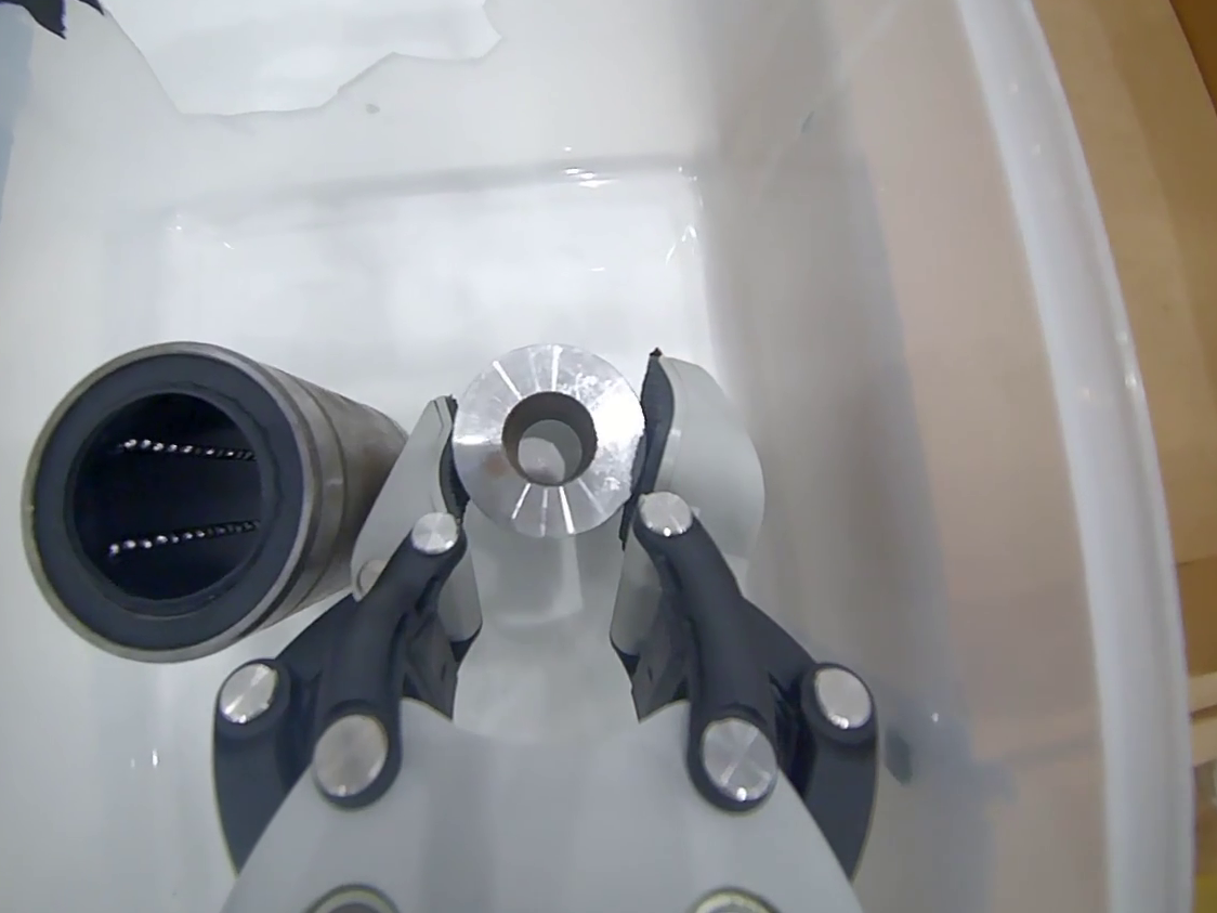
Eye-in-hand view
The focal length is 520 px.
Q1. Measure the width of the silver metal sleeve at (591, 391) from the image. No need to be exact. Spell it out.
A1. Four centimetres.

Q2. How much is the distance from the silver metal sleeve at (591, 391) to the dark linear bearing at (175, 511)? No need to be exact. Spell it out.
A2. Nine centimetres.

